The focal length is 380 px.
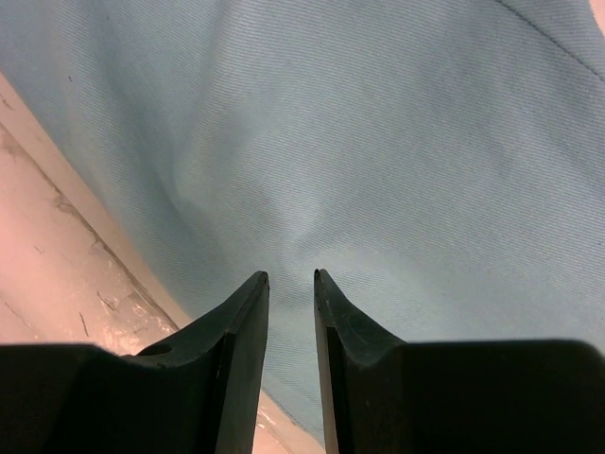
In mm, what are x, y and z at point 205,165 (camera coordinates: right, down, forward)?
(-54, -35, 205)

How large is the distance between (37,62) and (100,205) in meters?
0.082

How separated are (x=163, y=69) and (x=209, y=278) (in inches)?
4.72

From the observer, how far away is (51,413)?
0.031 m

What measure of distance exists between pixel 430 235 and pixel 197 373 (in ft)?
0.529

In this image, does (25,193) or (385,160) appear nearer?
(385,160)

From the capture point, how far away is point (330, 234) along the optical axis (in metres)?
0.206

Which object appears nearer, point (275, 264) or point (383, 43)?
point (383, 43)

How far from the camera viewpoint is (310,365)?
0.241m

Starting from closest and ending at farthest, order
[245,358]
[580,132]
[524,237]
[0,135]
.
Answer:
[245,358] < [580,132] < [524,237] < [0,135]

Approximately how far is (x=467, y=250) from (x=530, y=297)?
44 millimetres

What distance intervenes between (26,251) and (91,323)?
62mm

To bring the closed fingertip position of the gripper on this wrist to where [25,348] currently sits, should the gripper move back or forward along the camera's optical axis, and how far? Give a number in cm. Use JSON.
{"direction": "back", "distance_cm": 11.5}

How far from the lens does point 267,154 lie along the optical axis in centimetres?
19.7

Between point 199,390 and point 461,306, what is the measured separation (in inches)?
7.21

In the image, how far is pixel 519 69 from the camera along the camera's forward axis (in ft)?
0.525

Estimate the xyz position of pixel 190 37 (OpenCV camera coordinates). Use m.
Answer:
(-0.056, -0.095, 0.183)

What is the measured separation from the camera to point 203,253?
225 millimetres

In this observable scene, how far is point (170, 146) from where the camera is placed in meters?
0.204

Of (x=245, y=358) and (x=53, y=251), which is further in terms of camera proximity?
(x=53, y=251)

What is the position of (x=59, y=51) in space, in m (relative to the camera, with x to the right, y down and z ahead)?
(-0.130, -0.094, 0.196)

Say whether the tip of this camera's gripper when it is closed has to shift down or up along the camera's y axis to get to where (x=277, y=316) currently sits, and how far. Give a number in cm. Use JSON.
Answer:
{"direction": "down", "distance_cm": 3.5}

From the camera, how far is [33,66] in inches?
7.89

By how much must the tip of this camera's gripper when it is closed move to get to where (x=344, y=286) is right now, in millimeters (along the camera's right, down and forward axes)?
(28, 13, 67)

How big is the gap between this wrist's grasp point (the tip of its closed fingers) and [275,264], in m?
0.071

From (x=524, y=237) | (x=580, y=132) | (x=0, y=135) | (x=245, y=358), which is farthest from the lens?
(x=0, y=135)

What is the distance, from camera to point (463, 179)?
0.181 meters
